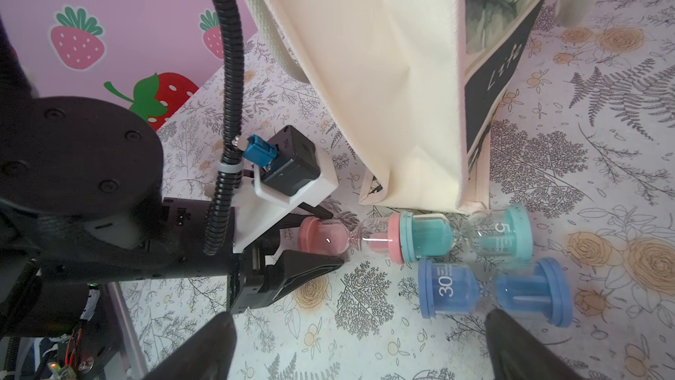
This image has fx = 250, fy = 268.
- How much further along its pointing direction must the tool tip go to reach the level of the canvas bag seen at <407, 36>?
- 0.098 m
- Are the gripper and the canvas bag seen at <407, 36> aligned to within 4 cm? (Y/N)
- N
